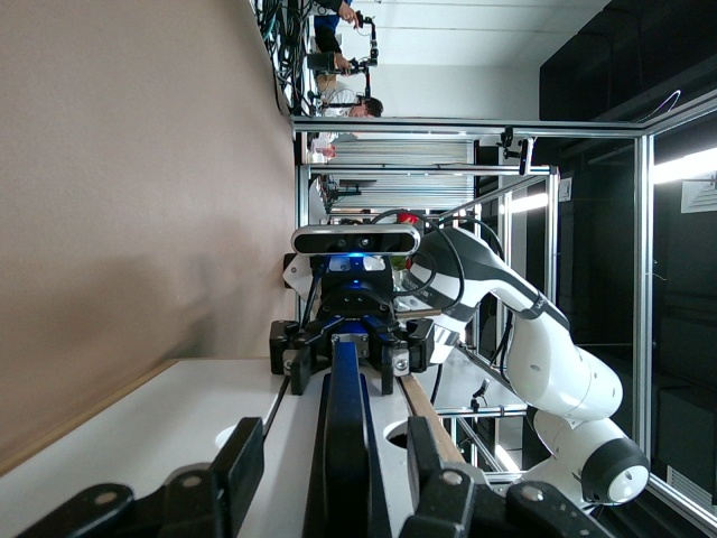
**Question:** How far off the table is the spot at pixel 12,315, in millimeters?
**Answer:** It's 0 millimeters up.

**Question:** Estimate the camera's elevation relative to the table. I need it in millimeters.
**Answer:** The camera is at 154 millimeters.

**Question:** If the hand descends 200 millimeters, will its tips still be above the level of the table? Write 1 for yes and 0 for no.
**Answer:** 0

